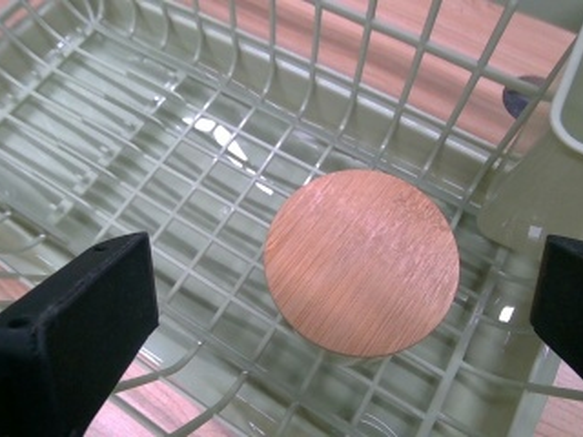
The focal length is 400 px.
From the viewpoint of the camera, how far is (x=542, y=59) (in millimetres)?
308

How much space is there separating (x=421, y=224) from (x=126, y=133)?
221mm

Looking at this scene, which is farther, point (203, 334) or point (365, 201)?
point (203, 334)

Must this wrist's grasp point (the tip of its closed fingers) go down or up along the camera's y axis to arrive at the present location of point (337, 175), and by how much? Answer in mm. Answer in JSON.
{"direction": "up", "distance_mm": 23}

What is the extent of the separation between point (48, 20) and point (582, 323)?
364 millimetres

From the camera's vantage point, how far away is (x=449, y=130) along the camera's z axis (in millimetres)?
223

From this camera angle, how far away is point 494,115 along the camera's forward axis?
0.290 m

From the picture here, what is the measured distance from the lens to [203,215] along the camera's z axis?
0.862 ft

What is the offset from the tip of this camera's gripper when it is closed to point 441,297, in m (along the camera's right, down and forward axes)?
(0.037, 0.020, 0.019)

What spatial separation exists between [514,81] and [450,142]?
0.192ft

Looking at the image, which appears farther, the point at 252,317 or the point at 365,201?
the point at 252,317

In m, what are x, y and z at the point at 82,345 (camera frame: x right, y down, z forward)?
(-0.034, 0.021, 0.066)

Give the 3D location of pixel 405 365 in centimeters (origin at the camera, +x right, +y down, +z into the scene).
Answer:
(6.3, 8.1, 21.5)

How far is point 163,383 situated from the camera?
242 mm

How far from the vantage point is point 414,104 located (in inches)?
11.67

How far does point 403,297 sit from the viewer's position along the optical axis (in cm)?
13.1

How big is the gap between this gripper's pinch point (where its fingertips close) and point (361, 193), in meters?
0.041

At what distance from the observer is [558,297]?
0.079m

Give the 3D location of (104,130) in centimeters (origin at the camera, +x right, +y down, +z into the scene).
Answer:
(-12.0, -5.7, 26.0)

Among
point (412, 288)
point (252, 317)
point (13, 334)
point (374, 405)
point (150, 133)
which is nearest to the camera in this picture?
point (13, 334)

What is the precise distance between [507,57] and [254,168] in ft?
0.743

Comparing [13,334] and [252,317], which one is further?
[252,317]

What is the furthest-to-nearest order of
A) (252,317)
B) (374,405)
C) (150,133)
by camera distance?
(150,133) > (252,317) > (374,405)

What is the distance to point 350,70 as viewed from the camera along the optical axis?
12.26 inches

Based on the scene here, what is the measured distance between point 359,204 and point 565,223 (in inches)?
3.34

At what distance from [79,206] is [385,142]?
0.669 ft

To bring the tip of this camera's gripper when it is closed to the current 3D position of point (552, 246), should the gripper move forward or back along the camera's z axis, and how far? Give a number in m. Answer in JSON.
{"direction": "back", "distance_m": 0.032}
